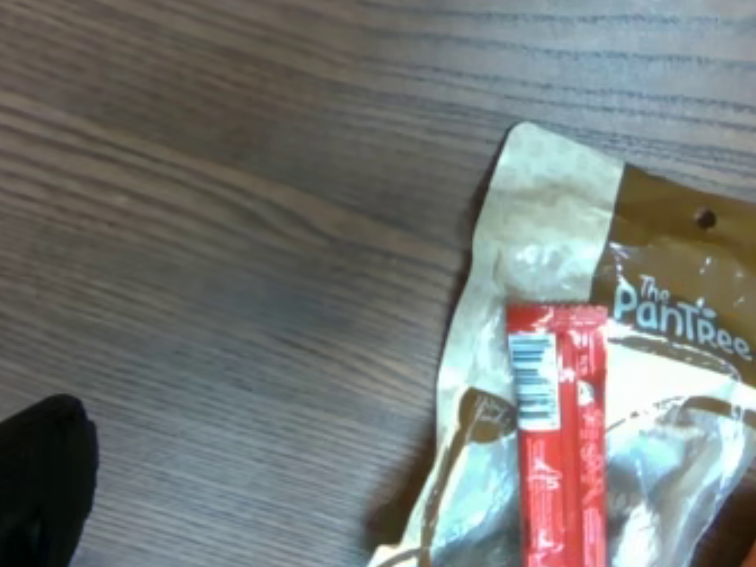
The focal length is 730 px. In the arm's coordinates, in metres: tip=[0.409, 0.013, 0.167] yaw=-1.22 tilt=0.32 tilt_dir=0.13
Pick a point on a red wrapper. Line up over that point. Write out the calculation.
Red wrapper: at (554, 331)
Spot straight below the gripper: (432, 206)
Gap right in the picture: about 0.041 m
Gap up in the picture: about -0.037 m
Picture right, in the arm's axes = (cos(yaw), sin(yaw)) = (cos(-1.22), sin(-1.22)) = (0.344, -0.939)
Picture up, in the arm's axes = (-sin(yaw), cos(yaw)) = (0.939, 0.344)
Move = gap right * picture right + gap up * picture up = 0.041 * (0.344, -0.939) + (-0.037) * (0.939, 0.344) = (-0.021, -0.051) m
Goal = tip + move = (0.409, 0.013) + (-0.021, -0.051) = (0.388, -0.038) m
Distance to move = sqrt((-0.021)^2 + (-0.051)^2) = 0.055 m
Lined up to begin with (within 0.02 m)? 0.055 >= 0.02, so no
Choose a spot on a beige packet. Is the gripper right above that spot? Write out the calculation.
Beige packet: at (734, 293)
Spot straight below the gripper: (432, 206)
Gap right in the picture: about 0.107 m
Gap up in the picture: about -0.028 m
Picture right, in the arm's axes = (cos(yaw), sin(yaw)) = (cos(-1.22), sin(-1.22)) = (0.344, -0.939)
Picture up, in the arm's axes = (-sin(yaw), cos(yaw)) = (0.939, 0.344)
Move = gap right * picture right + gap up * picture up = 0.107 * (0.344, -0.939) + (-0.028) * (0.939, 0.344) = (0.011, -0.110) m
Goal = tip + move = (0.409, 0.013) + (0.011, -0.110) = (0.420, -0.097) m
Distance to move = sqrt(0.011^2 + (-0.110)^2) = 0.111 m
Lined up (within 0.02 m)? 0.111 >= 0.02, so no
